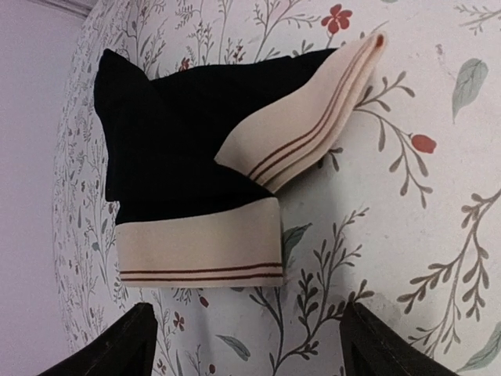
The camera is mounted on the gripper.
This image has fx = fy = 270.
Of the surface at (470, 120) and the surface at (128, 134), the surface at (128, 134) is higher.
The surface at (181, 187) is 3.4 centimetres above the bed.
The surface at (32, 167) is 5.1 centimetres above the bed.
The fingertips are 3.4 centimetres off the bed.
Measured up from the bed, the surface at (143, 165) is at 4.0 centimetres.
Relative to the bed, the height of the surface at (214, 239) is 2.7 centimetres.
